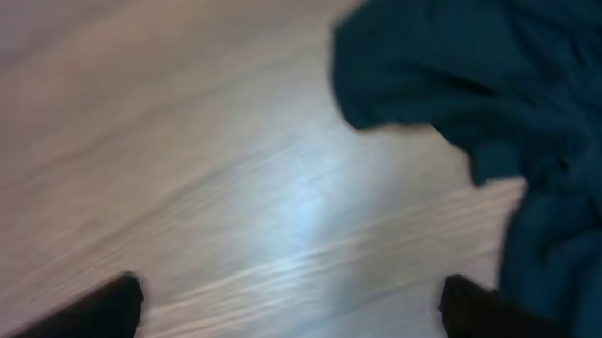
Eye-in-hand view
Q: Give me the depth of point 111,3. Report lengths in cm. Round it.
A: 42 cm.
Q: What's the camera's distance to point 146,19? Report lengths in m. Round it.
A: 0.41 m.
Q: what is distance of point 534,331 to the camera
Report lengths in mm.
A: 63 mm.
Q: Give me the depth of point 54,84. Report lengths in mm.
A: 422 mm.
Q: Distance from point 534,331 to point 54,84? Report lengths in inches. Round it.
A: 21 in.
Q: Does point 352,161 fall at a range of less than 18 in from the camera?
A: Yes.
